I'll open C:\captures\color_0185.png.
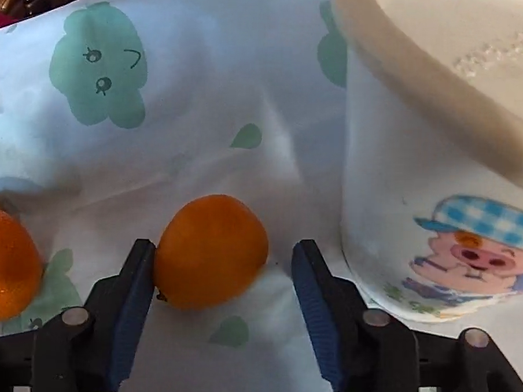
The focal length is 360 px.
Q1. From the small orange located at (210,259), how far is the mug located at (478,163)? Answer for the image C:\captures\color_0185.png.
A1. about 7.9 cm

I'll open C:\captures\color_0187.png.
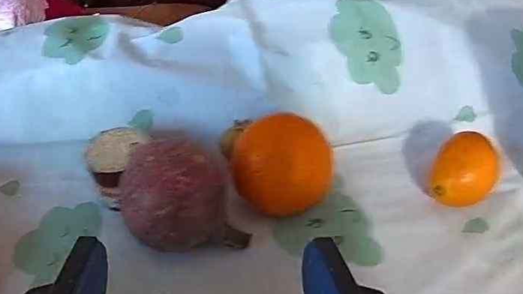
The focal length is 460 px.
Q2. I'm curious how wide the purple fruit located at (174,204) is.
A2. about 4.4 cm

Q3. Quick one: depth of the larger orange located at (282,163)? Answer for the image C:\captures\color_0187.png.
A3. about 19.7 cm

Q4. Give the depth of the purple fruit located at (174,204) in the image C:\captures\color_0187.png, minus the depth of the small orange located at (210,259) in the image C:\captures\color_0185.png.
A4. 7.3 cm

